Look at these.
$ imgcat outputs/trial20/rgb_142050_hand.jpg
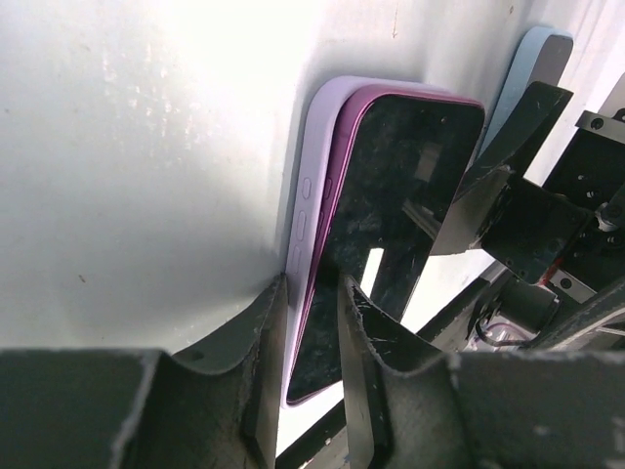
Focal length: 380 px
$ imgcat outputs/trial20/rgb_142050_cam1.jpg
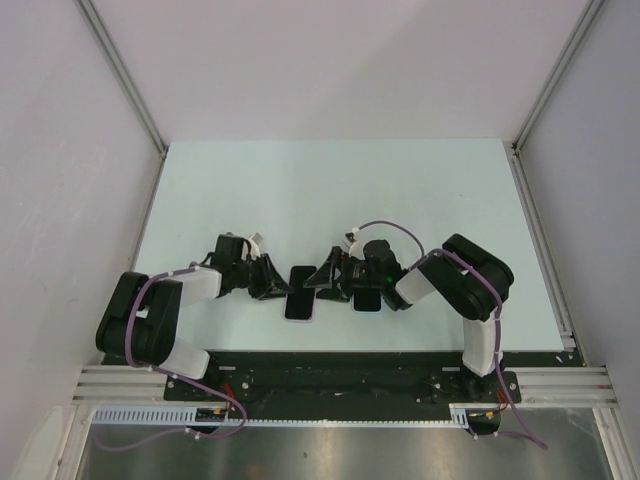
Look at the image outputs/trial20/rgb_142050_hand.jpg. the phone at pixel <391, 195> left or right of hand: right
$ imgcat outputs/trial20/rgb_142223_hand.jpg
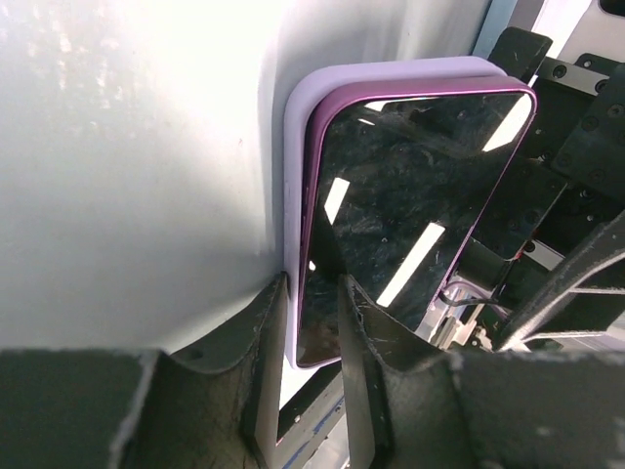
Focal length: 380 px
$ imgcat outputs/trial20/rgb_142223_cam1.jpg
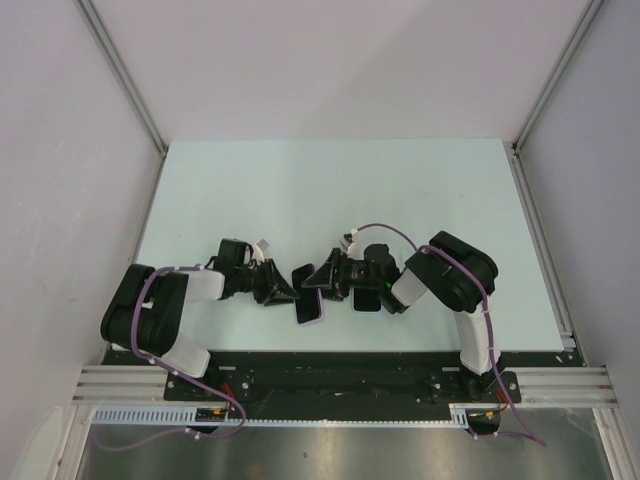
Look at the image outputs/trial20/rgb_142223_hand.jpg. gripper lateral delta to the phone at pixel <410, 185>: right 3.5 cm
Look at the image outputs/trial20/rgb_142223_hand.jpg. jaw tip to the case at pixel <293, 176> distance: 4.9 cm
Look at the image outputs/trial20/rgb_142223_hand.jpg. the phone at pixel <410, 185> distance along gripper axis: 1.8 cm
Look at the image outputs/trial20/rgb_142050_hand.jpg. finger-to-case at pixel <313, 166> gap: 4.8 cm
